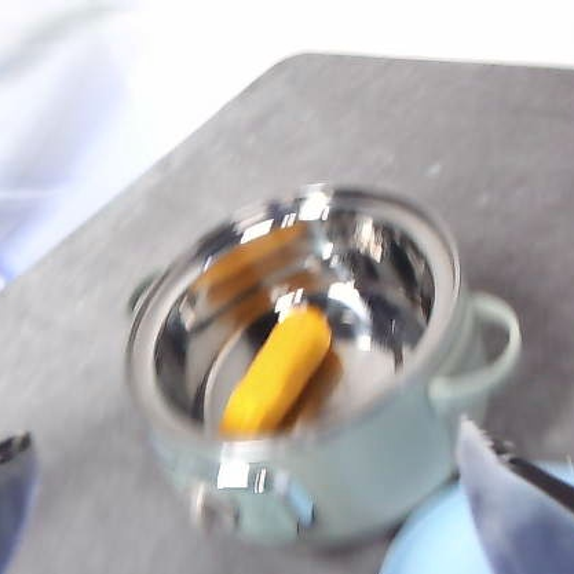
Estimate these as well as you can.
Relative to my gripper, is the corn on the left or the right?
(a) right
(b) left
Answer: (a) right
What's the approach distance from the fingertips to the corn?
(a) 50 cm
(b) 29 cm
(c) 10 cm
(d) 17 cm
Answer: (b) 29 cm
